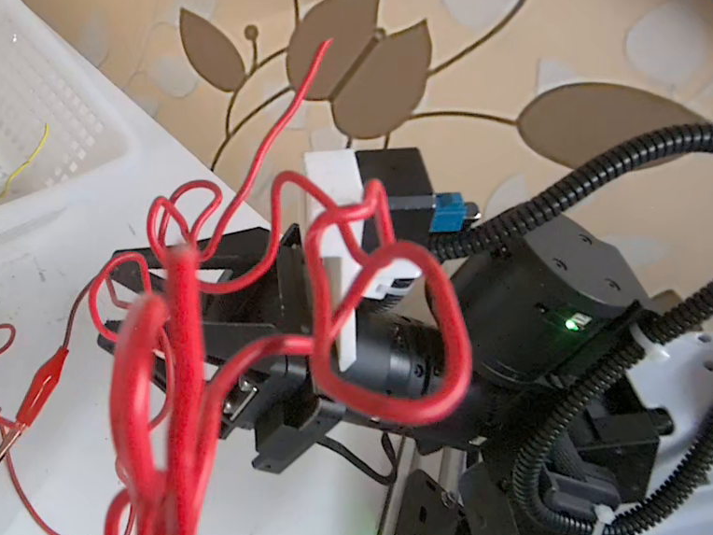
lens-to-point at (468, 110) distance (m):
0.701
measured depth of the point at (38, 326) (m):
0.431
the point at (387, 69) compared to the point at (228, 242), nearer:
point at (228, 242)
